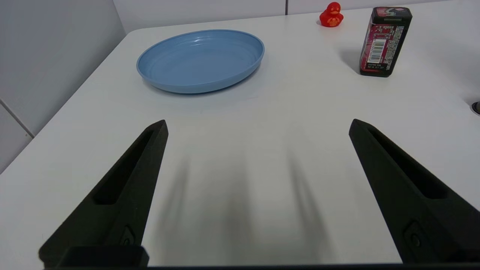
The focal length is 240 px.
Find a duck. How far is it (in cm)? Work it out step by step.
Pixel: (331, 15)
Edges: (319, 18), (340, 12)
Size in the image = sqrt((340 - 319)**2 + (18 - 12)**2) = 22 px
Physical size ~ 4.1 cm
Distance = focal length * physical size / size in the image = 240 * 4.1 / 22 = 44.7 cm
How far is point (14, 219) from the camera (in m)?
0.213
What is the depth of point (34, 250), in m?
0.189
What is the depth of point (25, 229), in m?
0.205
